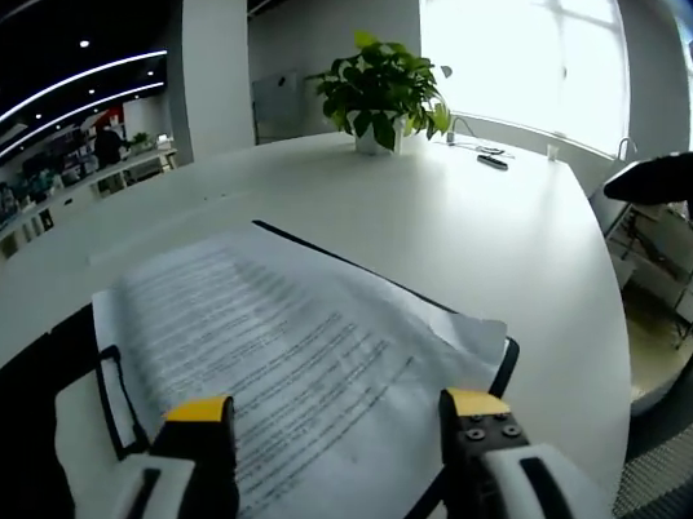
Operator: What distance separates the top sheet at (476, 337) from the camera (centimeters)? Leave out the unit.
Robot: 14.2
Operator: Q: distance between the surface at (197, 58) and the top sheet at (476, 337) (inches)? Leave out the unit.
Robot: 115.4
